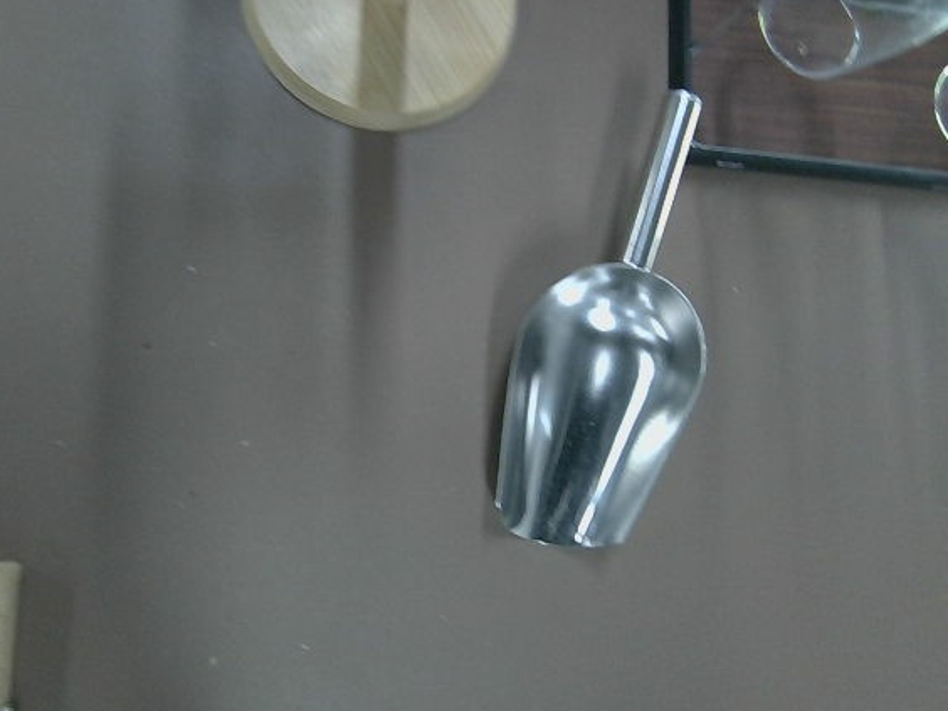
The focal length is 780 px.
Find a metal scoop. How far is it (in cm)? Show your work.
Pixel: (605, 375)
Opposite edges: (551, 288), (703, 364)
Apparent size = √((703 − 551)² + (364 − 288)²) = 170 px
True size ≈ 8.8 cm
Distance = focal length × true size ÷ apparent size = 780 × 8.8 ÷ 170 = 40.4 cm
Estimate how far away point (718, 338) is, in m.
0.44
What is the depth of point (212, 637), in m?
0.37
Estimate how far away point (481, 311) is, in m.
0.42
